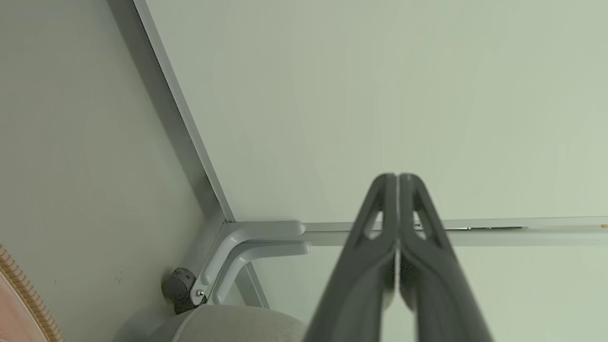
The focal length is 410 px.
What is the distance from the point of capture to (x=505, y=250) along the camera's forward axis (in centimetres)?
87.4

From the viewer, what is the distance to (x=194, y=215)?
992 millimetres

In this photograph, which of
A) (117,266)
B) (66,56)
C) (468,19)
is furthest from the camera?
(117,266)

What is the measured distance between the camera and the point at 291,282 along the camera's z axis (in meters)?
1.112

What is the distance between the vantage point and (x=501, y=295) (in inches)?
38.15

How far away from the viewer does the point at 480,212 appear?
829 mm

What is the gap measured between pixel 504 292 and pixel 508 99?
54.8 cm

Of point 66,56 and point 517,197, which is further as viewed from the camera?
point 517,197

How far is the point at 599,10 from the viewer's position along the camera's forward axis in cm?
53.5

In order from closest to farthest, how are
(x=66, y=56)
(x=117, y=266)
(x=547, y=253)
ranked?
(x=66, y=56) → (x=117, y=266) → (x=547, y=253)

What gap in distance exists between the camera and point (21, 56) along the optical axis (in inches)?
23.48

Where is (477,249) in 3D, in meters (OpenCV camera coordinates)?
(0.396, 0.182, 0.893)

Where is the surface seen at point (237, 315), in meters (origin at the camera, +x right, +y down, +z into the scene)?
(-0.108, 0.245, 0.734)

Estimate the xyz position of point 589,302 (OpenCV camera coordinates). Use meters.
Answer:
(0.713, 0.337, 0.921)

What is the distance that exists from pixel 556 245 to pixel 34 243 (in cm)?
94.1

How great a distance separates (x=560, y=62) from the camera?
1.964 feet

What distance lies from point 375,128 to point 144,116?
432mm

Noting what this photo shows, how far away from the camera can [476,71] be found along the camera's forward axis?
25.41 inches

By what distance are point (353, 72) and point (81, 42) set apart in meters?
0.422

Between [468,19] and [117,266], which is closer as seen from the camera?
[468,19]

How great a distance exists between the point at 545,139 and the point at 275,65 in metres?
0.504

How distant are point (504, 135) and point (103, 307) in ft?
2.424

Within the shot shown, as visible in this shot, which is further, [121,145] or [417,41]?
[121,145]
